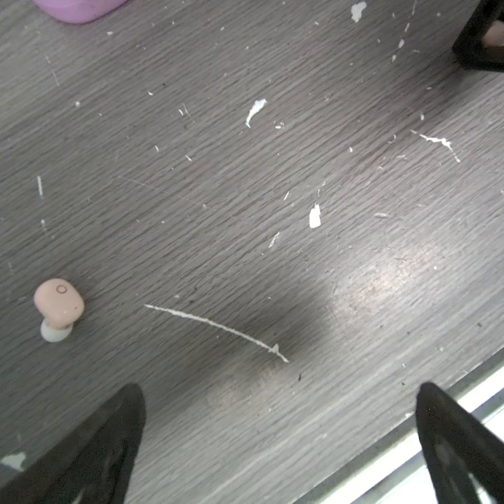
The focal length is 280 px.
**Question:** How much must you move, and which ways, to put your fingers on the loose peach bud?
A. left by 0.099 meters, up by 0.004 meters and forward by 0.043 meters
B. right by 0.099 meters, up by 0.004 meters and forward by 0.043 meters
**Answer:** A.

